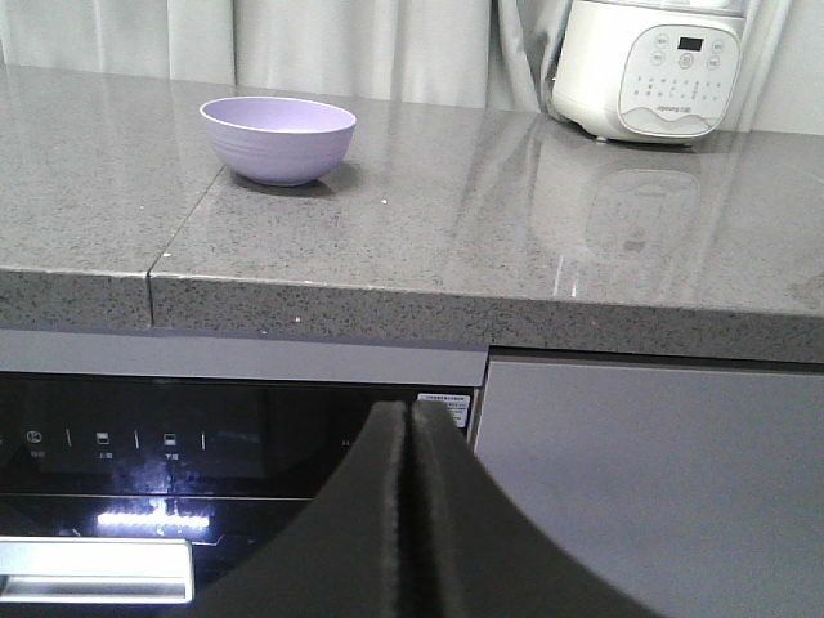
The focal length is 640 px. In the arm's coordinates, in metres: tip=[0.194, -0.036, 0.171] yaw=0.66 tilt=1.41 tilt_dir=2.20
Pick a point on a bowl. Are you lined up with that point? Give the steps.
Bowl: at (276, 140)
Going straight down, the gripper lands: below the image
Offset right in the image ~ -0.090 m
Offset up in the image ~ 0.416 m
Image right, in the arm's axes = (cos(yaw), sin(yaw)) = (cos(0.66), sin(0.66)) = (0.790, 0.613)
Image up, in the arm's axes = (-sin(yaw), cos(yaw)) = (-0.613, 0.790)
Move = offset right * image right + offset up * image up = -0.090 * (0.790, 0.613) + 0.416 * (-0.613, 0.790) = (-0.326, 0.273) m
Target = tip + move = (0.194, -0.036) + (-0.326, 0.273) = (-0.132, 0.237) m
Length of the move = sqrt((-0.326)**2 + 0.273**2) = 0.425 m
Lined up (within 0.02 m)? 0.425 >= 0.02, so no
